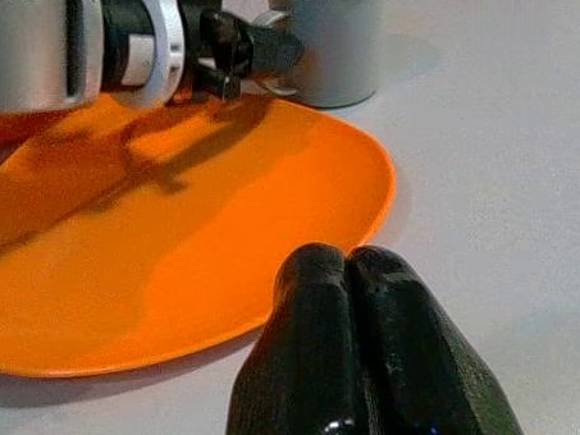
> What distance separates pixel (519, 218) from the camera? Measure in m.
0.260
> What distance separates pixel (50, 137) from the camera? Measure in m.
0.331
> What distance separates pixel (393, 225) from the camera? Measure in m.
0.262
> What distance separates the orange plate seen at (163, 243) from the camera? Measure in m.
0.264
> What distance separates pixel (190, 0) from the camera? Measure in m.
0.251
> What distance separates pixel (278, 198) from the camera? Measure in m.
0.281
